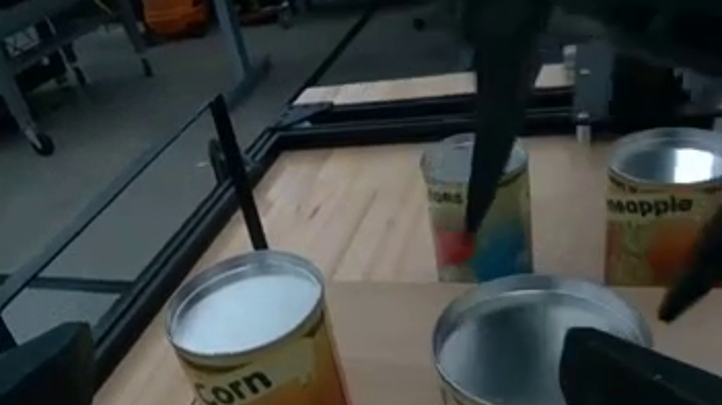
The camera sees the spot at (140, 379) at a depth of 44.1 centimetres.
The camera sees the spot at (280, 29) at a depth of 423.4 centimetres.
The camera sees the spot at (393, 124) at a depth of 71.5 centimetres.
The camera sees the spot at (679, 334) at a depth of 34.9 centimetres.
